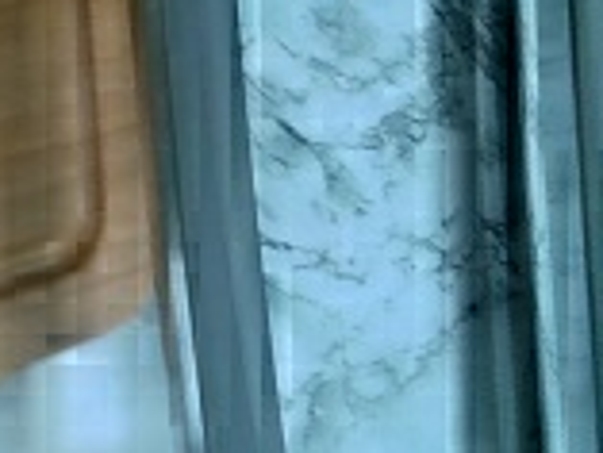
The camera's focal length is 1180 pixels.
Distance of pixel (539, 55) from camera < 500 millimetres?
yes
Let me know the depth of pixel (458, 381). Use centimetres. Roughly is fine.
35 centimetres
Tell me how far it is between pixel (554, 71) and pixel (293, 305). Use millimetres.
97 millimetres
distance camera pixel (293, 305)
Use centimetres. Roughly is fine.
30 centimetres
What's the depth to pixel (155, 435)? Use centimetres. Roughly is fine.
27 centimetres
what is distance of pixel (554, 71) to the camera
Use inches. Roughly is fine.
13 inches
